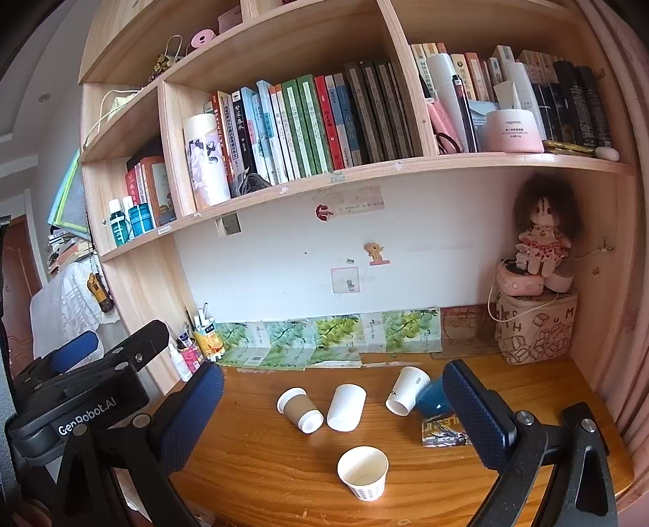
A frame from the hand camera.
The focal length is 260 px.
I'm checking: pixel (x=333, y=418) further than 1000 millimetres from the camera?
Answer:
no
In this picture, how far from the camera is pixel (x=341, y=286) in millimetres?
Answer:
685
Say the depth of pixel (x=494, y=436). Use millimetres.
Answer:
57
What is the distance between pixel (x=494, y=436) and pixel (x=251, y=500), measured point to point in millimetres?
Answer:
464
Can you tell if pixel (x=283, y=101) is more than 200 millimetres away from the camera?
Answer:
yes
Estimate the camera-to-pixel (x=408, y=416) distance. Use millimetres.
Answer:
438
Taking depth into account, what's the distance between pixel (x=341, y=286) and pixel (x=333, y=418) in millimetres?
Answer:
344
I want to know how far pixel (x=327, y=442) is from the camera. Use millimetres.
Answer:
420
